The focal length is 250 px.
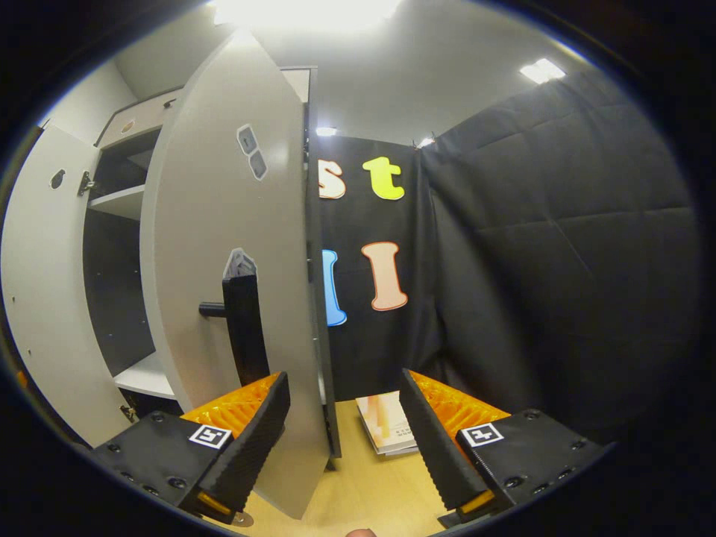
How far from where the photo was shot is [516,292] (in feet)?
2.289

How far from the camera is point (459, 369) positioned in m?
0.911

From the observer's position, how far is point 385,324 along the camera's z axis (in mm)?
963

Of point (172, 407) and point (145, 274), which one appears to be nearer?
point (145, 274)

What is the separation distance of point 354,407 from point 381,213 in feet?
3.023

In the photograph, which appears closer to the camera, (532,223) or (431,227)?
(532,223)

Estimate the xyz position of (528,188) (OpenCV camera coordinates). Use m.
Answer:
(0.590, -0.313, 0.614)

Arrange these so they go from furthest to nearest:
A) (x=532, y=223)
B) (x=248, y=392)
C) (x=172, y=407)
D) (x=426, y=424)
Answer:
(x=532, y=223), (x=172, y=407), (x=248, y=392), (x=426, y=424)

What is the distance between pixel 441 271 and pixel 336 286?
494 mm

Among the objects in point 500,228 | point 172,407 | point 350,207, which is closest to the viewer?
point 172,407

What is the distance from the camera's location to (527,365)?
614mm

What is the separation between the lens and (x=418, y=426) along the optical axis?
3.71 inches

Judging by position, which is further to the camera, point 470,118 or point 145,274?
point 470,118

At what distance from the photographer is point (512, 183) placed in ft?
2.201

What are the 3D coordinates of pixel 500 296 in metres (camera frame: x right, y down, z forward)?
(0.533, 0.114, 0.765)

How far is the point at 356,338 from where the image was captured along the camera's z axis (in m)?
0.895

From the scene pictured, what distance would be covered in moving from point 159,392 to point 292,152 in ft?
1.843

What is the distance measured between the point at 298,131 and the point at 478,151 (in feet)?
2.729

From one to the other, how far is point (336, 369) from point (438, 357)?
499 millimetres

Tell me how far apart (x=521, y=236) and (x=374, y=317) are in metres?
0.667

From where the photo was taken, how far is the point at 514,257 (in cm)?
70.3

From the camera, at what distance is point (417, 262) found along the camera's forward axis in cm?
106.9

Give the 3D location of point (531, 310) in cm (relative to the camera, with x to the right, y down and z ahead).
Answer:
(59.4, 15.6, 63.6)
